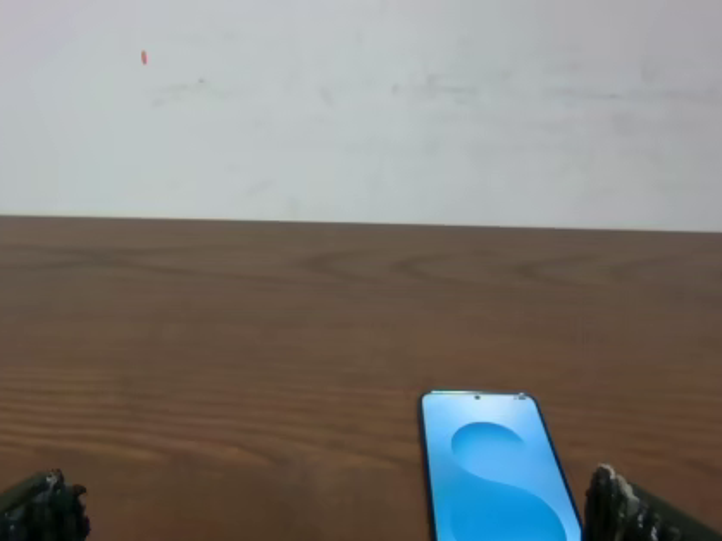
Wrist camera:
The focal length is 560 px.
Question: Tell me the sideways offset of the phone at column 504, row 517 relative to the end effector. Measure in cm. Positive means right.
Answer: 8.3

Question: If the hand keeps moving straight where it points, how far until the fingertips are level with the phone at column 504, row 517? Measure in cm.
Answer: 13.6

Question: wrist cam says up or down from the gripper axis for the phone at column 504, row 517?
Answer: down

